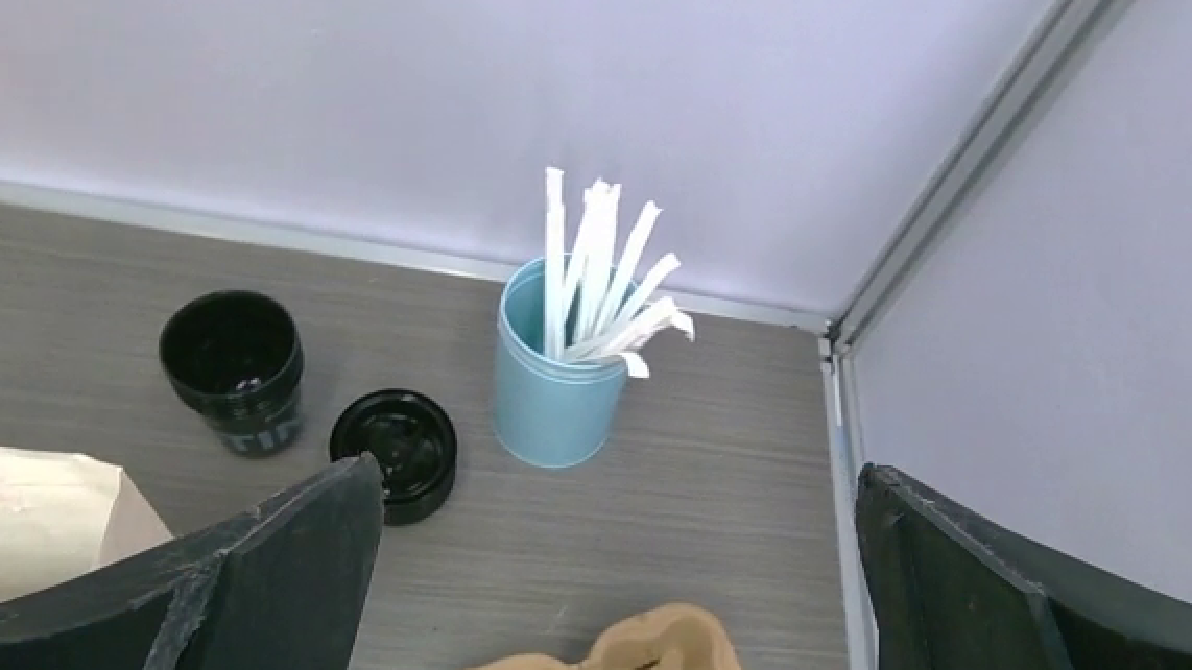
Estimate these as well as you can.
- Where, right or left, would the black cup at pixel (230, 349) be in a left-right mirrored copy of the picture?
= right
- To shift a digital zoom from framing the black cup at pixel (230, 349) to framing the light blue cup at pixel (554, 410), which horizontal direction must the view pan in the image, right or left?
= right
